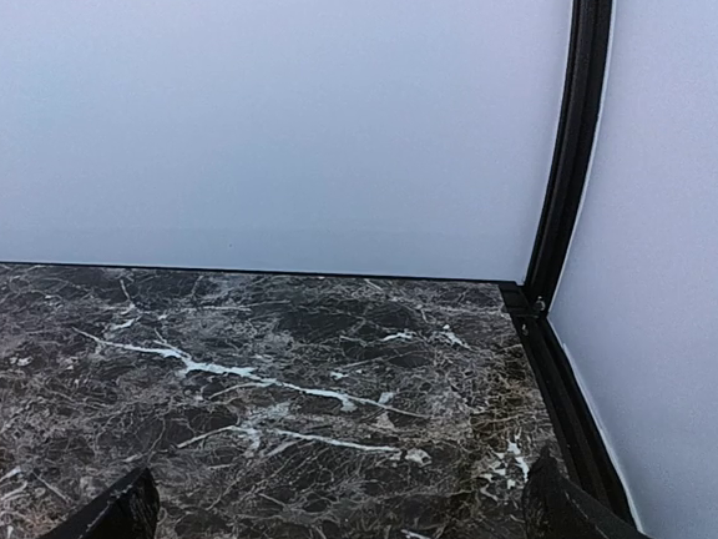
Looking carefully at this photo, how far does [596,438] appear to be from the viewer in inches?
11.60

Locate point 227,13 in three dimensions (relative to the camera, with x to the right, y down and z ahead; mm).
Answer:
(-124, -249, 349)

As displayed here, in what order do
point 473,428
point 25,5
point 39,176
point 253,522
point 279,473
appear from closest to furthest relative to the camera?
1. point 253,522
2. point 279,473
3. point 473,428
4. point 25,5
5. point 39,176

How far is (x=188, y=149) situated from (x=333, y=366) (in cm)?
27.3

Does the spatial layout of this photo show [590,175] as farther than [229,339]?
Yes

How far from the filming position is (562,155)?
39.7 centimetres

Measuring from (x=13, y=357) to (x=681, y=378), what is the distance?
55.8 centimetres

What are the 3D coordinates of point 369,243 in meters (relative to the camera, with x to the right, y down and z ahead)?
(0.012, -0.028, 0.470)

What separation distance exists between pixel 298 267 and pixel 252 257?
2.14 inches

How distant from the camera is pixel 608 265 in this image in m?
0.359

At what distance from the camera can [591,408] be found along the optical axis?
0.355m

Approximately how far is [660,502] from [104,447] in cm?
40.3

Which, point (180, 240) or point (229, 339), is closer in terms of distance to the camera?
point (229, 339)

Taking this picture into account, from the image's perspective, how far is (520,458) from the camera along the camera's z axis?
0.256 m

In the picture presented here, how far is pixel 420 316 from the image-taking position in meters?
0.394

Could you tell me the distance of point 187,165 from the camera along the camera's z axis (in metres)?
0.426

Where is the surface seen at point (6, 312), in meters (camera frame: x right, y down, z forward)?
(-0.386, 0.045, 0.356)

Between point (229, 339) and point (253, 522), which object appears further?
point (229, 339)

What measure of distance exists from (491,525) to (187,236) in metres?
0.420

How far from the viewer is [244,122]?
40.5 centimetres

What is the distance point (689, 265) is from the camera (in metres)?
0.242

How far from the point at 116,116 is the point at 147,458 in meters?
0.355

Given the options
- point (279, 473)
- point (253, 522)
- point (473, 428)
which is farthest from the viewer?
point (473, 428)
